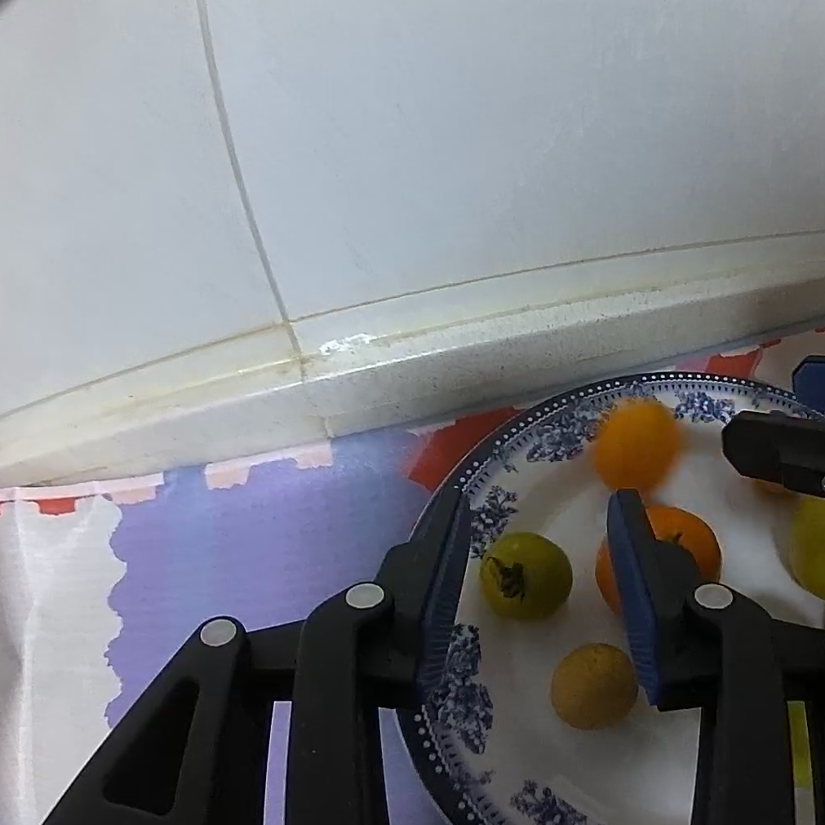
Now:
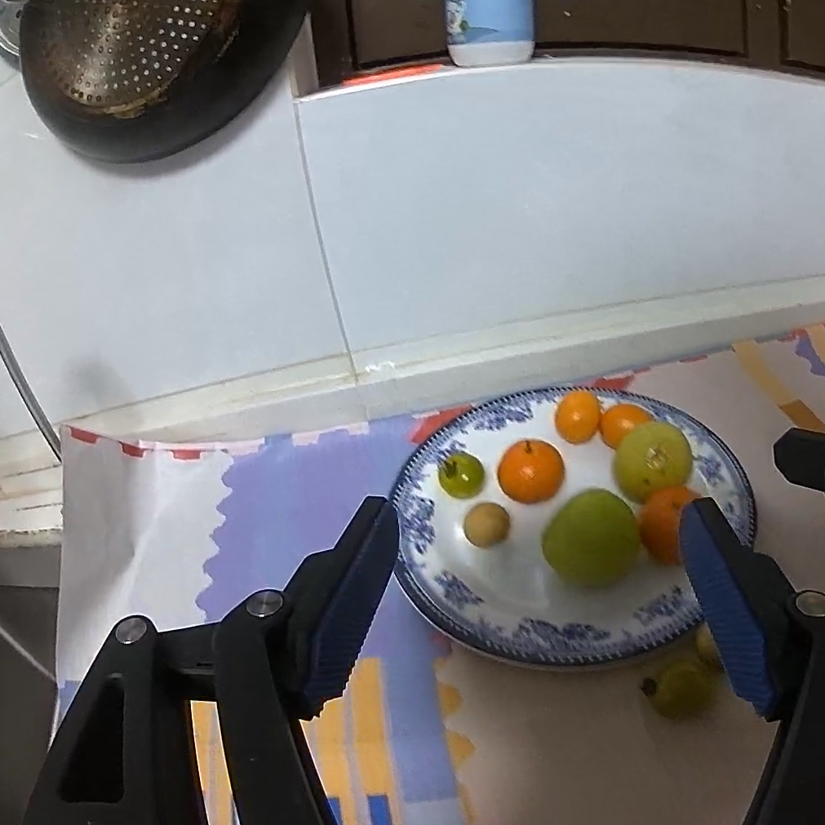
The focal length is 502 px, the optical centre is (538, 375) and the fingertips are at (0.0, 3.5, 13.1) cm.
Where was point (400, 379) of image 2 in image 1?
[384, 367]
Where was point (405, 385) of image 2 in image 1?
[394, 377]
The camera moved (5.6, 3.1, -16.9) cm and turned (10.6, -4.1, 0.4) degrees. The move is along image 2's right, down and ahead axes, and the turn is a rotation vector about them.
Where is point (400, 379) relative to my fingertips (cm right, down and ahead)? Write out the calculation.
Match in image 1: (384, 367)
Lens distortion: small
With the camera's turn undone = (384, 367) rotated by (-10.6, 4.1, -0.4) degrees = (421, 461)
Parallax in y = 461 - 379 = 82 px
Pixels from centre = 461 - 375 = 86 px
Depth = (focal length · move down - pixels from centre · move ahead) / parallax = (502 · 3.1 - 86 · (-16.9)) / 82 = (1556.2 - (-1453.4)) / 82 = 3009.6 / 82 = 36.7 cm
Right of the camera ≈ -10.4 cm
Down from the camera ≈ 0.3 cm
Offset = (right, down, depth) - fingertips = (-10.4, 0.3, 36.7) - (0.0, 3.5, 13.1) = (-10.4, -3.2, 23.6) cm
Would the fingertips close on that exact spot? no
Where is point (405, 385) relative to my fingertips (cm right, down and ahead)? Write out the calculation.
Match in image 1: (394, 377)
Lens distortion: small
With the camera's turn undone = (394, 377) rotated by (-10.6, 4.1, -0.4) degrees = (430, 471)
Parallax in y = 471 - 385 = 86 px
Pixels from centre = 471 - 375 = 96 px
Depth = (focal length · move down - pixels from centre · move ahead) / parallax = (502 · 3.1 - 96 · (-16.9)) / 86 = (1556.2 - (-1622.4)) / 86 = 3178.6 / 86 = 37.0 cm
Right of the camera ≈ -10.1 cm
Down from the camera ≈ 0.8 cm
Offset = (right, down, depth) - fingertips = (-10.1, 0.8, 37.0) - (0.0, 3.5, 13.1) = (-10.1, -2.7, 23.9) cm
Would the fingertips close on that exact spot? no
